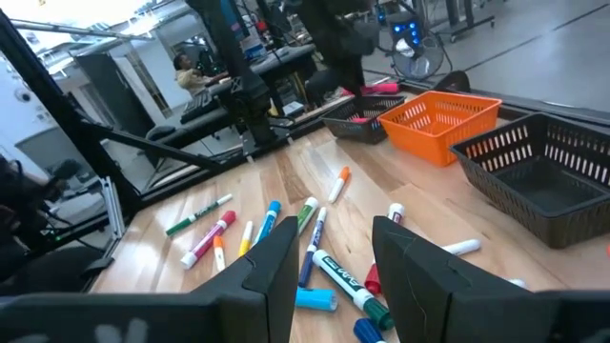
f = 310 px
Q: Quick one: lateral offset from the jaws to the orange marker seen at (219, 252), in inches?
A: left 5.2
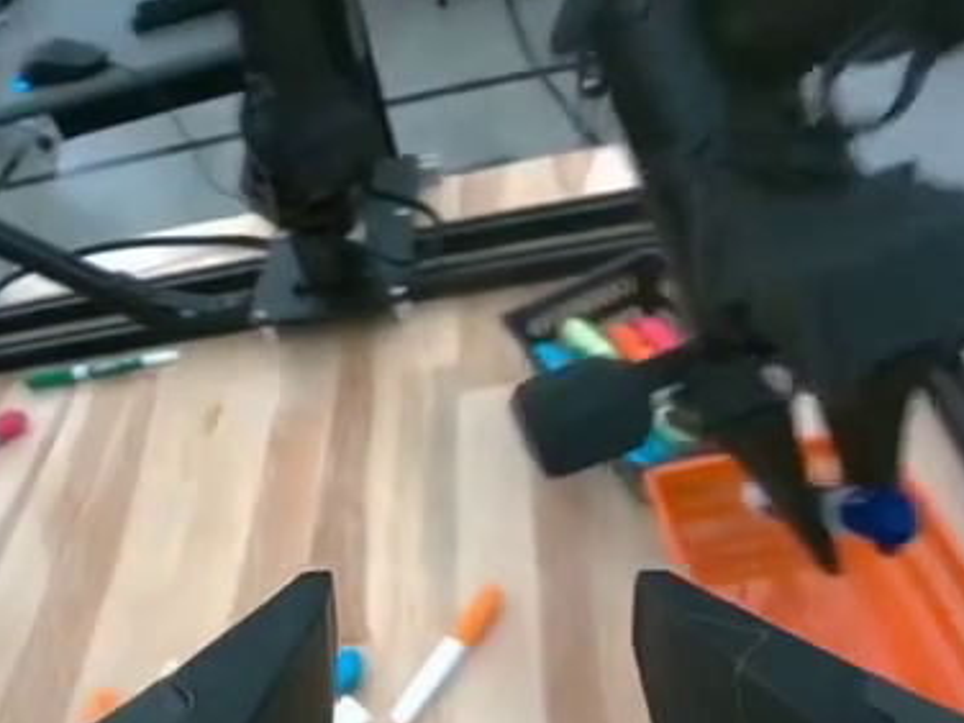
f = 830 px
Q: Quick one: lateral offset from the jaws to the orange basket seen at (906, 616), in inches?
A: right 8.5
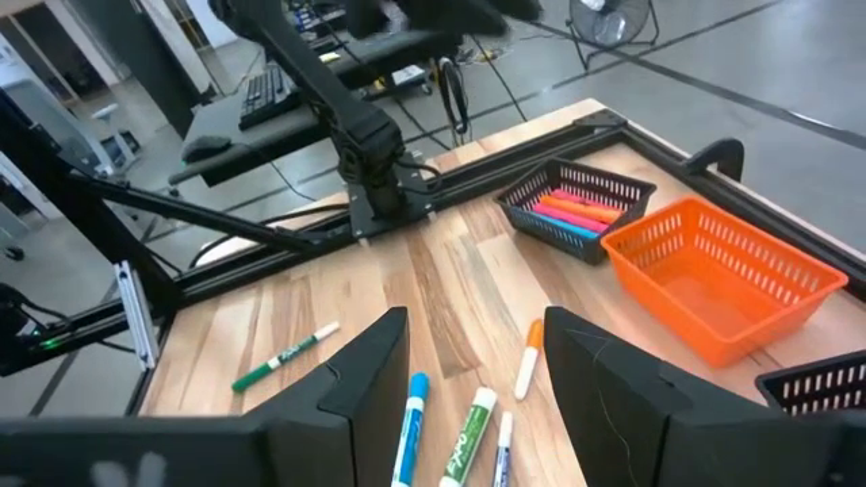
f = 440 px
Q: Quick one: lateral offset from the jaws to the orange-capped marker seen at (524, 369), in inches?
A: right 2.8
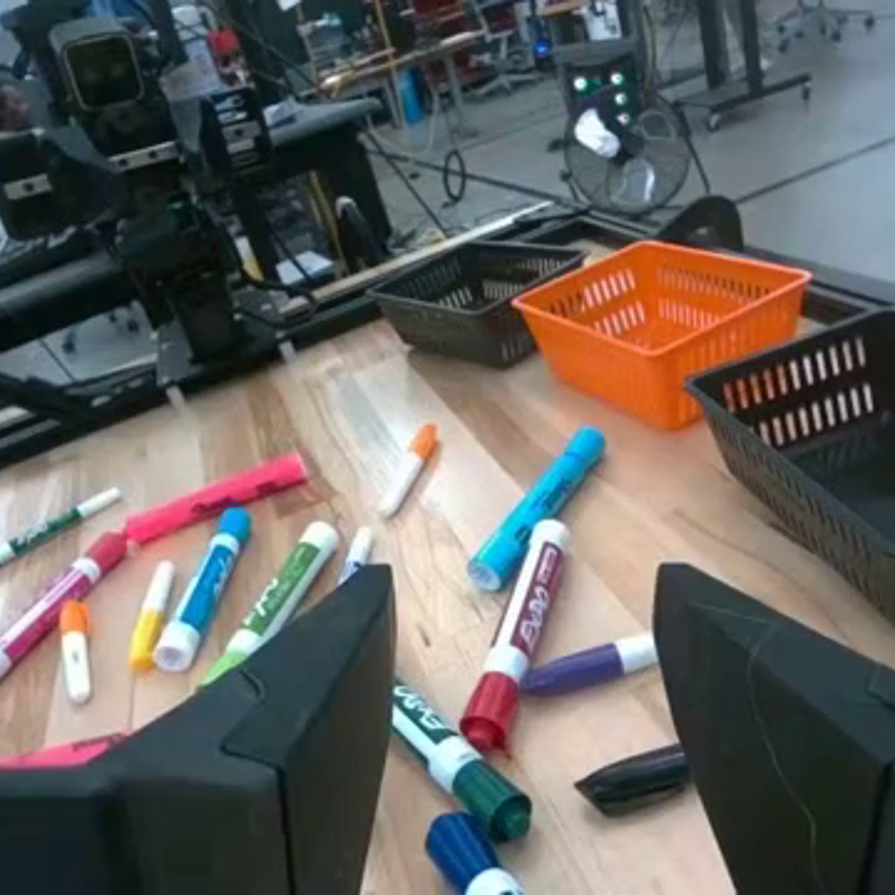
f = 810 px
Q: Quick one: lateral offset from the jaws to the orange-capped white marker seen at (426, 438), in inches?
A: left 1.0
